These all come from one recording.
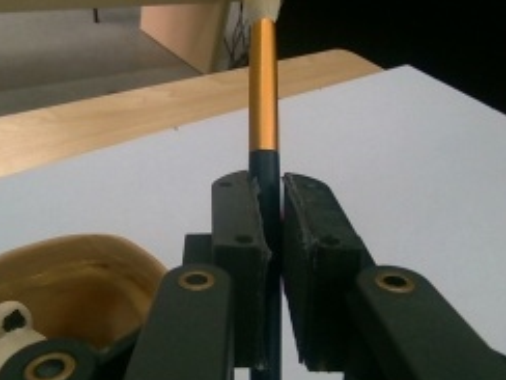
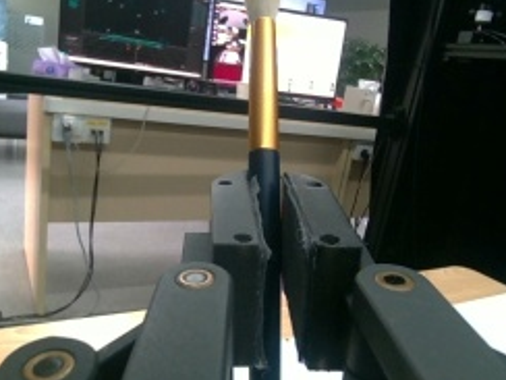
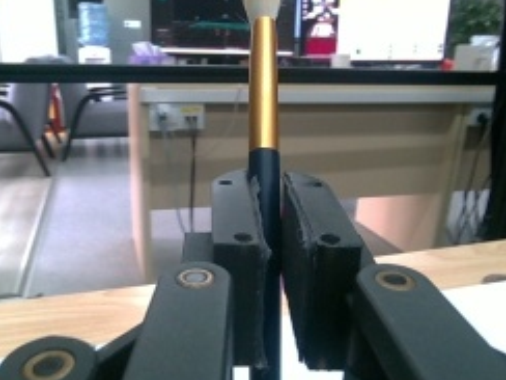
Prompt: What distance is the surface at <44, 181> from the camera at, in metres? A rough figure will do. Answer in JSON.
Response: {"estimate_m": 2.93}

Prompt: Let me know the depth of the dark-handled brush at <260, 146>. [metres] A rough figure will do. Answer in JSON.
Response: {"estimate_m": 0.12}

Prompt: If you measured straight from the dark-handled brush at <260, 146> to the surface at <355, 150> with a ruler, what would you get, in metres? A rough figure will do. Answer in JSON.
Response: {"estimate_m": 1.59}

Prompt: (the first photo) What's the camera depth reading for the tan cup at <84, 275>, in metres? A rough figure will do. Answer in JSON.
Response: {"estimate_m": 0.17}

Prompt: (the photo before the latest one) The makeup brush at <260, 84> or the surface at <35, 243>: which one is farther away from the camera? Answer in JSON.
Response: {"estimate": "surface at <35, 243>"}

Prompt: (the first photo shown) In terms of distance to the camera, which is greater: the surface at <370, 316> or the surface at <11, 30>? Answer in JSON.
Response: {"estimate": "surface at <11, 30>"}

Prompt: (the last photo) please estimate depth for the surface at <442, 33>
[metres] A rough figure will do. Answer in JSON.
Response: {"estimate_m": 1.91}

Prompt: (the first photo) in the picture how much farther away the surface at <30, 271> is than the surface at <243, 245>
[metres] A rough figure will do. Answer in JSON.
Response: {"estimate_m": 0.08}

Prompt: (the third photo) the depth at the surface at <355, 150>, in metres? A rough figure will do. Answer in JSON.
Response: {"estimate_m": 1.66}

